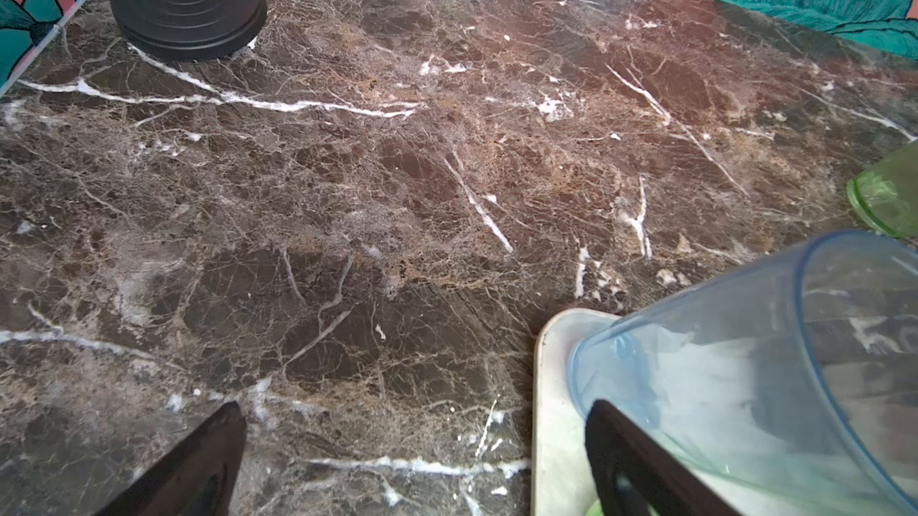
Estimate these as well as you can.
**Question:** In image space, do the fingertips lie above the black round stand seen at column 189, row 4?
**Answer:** No.

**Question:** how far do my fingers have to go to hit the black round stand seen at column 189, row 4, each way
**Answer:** Left: 17.0 cm, then up: 10.7 cm, then forward: 25.6 cm.

